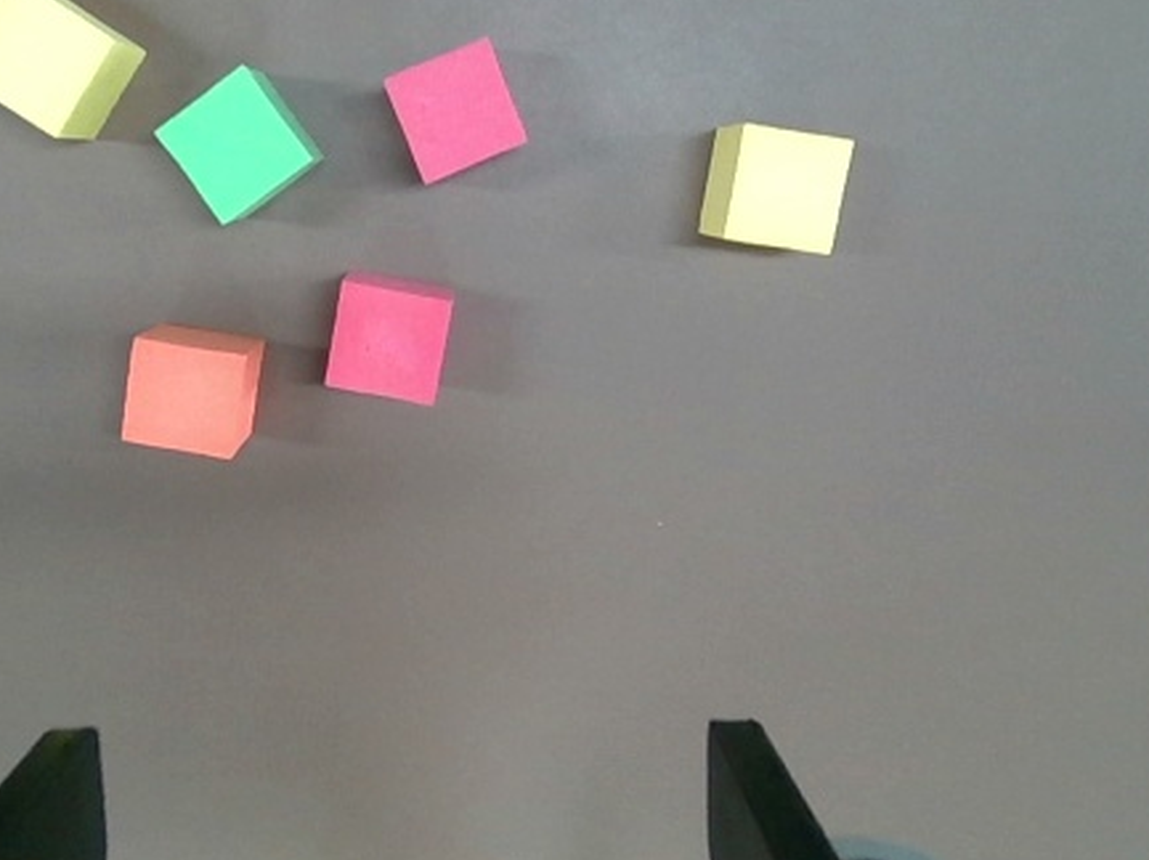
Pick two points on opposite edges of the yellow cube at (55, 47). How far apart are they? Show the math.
Real size ≈ 6.2 cm
Edges: (16, 110), (80, 9)
Size in the image = √((80 - 16)² + (110 - 9)²) = 120 px
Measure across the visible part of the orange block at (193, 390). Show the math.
Real size ≈ 6.9 cm
Edges: (129, 380), (255, 400)
Size in the image = √((255 - 129)² + (400 - 380)²) = 128 px
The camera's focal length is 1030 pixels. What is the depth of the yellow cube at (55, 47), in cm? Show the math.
Depth = focal length × real size / size in the image = 1030 × 6.2 / 120 = 53.2 cm
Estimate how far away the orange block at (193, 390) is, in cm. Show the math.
Depth = focal length × real size / size in the image = 1030 × 6.9 / 128 = 55.5 cm
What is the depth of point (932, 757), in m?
0.682
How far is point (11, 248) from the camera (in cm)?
60.8
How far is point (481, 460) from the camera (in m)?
0.638
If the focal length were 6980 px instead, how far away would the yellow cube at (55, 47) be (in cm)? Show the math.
Depth = focal length × real size / size in the image = 6980 × 6.2 / 120 = 360.6 cm
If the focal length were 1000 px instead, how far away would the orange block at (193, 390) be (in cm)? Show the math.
Depth = focal length × real size / size in the image = 1000 × 6.9 / 128 = 53.9 cm
